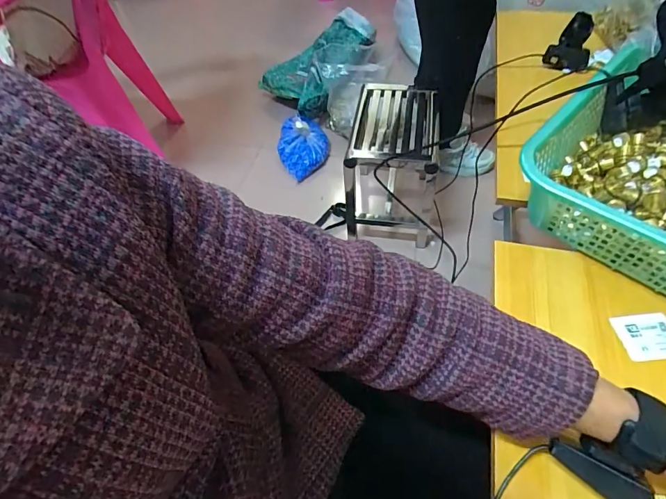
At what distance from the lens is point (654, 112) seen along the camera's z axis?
52.2 centimetres

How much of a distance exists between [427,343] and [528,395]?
8.3 centimetres

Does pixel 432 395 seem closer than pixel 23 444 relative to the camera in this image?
No

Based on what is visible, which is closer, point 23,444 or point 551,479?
point 23,444

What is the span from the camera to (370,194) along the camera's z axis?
1.338 m

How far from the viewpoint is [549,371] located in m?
0.292

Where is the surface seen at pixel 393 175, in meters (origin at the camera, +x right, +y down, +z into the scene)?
(0.198, -0.241, 1.292)

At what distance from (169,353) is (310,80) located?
1.345 metres

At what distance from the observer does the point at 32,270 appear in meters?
0.149

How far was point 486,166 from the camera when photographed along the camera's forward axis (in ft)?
4.039

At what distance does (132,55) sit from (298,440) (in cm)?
131.2

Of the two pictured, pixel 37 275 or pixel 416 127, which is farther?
pixel 416 127

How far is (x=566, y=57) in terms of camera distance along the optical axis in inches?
27.16

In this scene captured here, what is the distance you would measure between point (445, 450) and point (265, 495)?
0.770 feet

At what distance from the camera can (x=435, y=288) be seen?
0.308m

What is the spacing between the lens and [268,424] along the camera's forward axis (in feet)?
1.243

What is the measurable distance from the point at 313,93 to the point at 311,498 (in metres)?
1.254

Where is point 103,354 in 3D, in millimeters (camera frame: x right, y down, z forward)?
(-91, 42, 157)

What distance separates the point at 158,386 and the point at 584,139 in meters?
0.586

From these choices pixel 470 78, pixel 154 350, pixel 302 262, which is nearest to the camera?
pixel 154 350

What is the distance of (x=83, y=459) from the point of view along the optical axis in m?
0.158

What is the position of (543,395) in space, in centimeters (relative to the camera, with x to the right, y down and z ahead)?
(15.4, 10.7, 29.0)

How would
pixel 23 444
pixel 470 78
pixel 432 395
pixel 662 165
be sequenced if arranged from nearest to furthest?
pixel 23 444 < pixel 432 395 < pixel 662 165 < pixel 470 78
